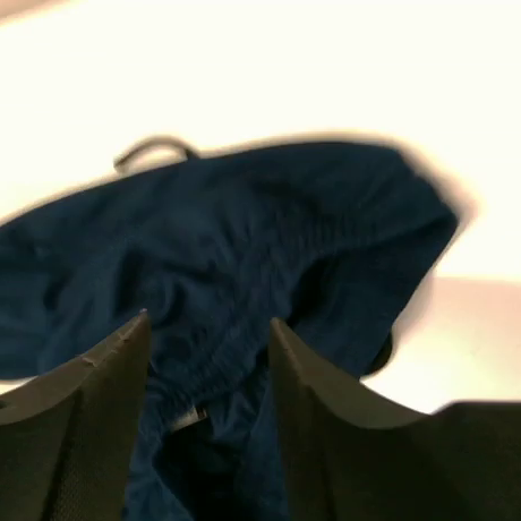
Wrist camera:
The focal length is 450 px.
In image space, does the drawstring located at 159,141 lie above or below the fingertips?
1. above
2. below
1

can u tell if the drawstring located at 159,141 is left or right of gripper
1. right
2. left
2

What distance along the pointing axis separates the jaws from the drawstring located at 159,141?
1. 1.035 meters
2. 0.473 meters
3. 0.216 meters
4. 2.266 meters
3

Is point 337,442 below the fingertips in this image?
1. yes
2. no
1

